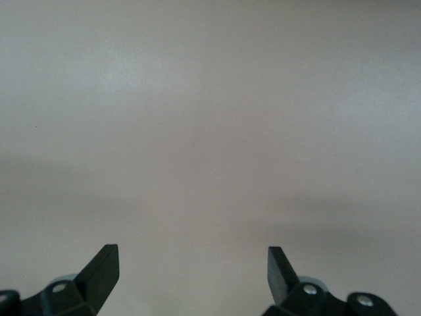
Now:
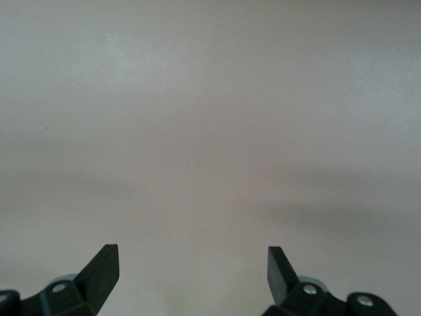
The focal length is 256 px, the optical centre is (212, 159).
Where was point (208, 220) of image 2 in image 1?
[201, 223]
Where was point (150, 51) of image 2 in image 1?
[145, 51]
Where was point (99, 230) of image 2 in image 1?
[87, 235]
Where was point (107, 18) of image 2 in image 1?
[103, 18]
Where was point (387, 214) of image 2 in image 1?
[383, 216]
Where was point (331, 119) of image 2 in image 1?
[325, 119]
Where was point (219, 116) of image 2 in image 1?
[212, 116]
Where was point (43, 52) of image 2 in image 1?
[36, 50]
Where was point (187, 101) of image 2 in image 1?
[180, 100]
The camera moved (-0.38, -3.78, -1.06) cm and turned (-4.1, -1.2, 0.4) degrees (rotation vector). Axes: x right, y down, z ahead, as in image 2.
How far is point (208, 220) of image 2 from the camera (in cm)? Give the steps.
Match in image 1: (201, 223)
Lens distortion: small
Without the rotation = (201, 223) rotated by (4.1, 1.2, -0.4) degrees = (207, 204)
Shift in y = 204 - 220 = -16 px
Pixels from centre = 204 - 159 = 45 px
Depth = (focal length · move down - pixels from centre · move ahead) / shift = (256 · (-3.78) - 45 · (-1.06)) / (-16) = (-967.68 - (-47.7)) / (-16) = -919.98 / (-16) = 57.5 cm
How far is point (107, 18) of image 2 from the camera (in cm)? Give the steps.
Match in image 1: (103, 18)
Lens distortion: small
Without the rotation = (103, 18) rotated by (4.1, 1.2, -0.4) degrees = (104, -5)
Shift in y = -5 - 18 = -23 px
Pixels from centre = -5 - 159 = -164 px
Depth = (focal length · move down - pixels from centre · move ahead) / shift = (256 · (-3.78) - (-164) · (-1.06)) / (-23) = (-967.68 - 173.84) / (-23) = -1141.52 / (-23) = 49.6 cm
